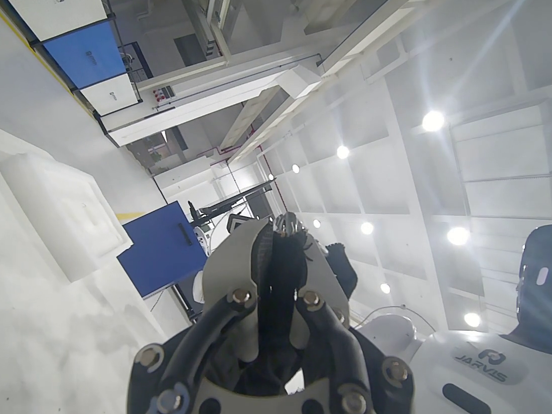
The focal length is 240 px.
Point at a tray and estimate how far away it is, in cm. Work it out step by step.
Position in the image: (57, 209)
Edge pixels: (33, 154), (99, 260)
Size in the image = √((99 - 33)² + (260 - 154)²) = 125 px
True size ≈ 18.5 cm
Distance from the camera = focal length · true size / size in the image = 240 · 18.5 / 125 = 35.5 cm
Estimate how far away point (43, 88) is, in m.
2.622
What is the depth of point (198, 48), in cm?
531.9
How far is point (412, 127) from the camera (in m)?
3.785
